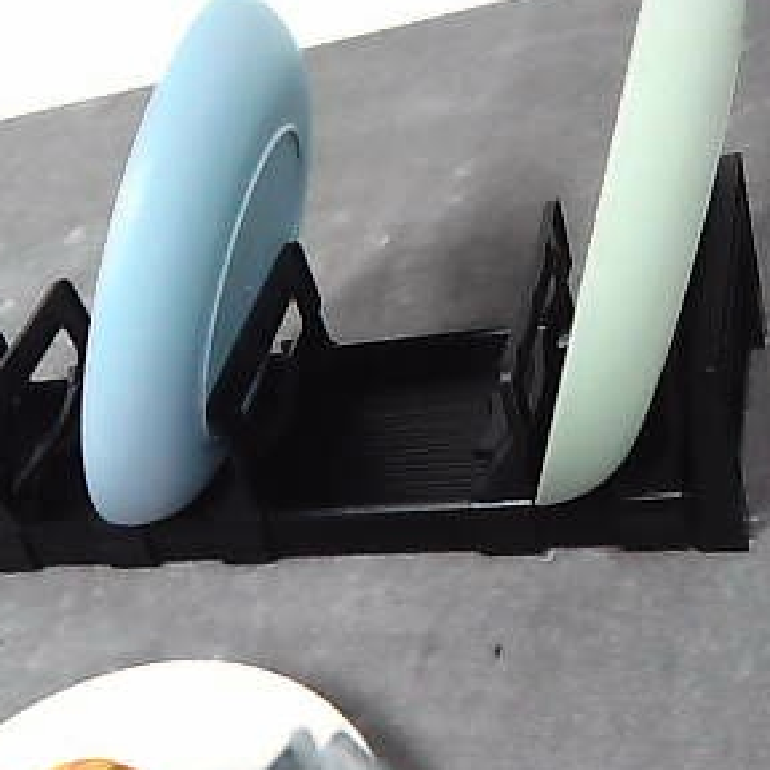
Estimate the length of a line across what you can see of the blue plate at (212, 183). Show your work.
Real size: about 18.0 cm
Edges: (105, 517), (274, 15)
Apparent size = sqrt((274 - 105)^2 + (517 - 15)^2) = 530 px
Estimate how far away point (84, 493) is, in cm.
52.9
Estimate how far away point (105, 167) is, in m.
0.807
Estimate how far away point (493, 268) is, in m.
0.566
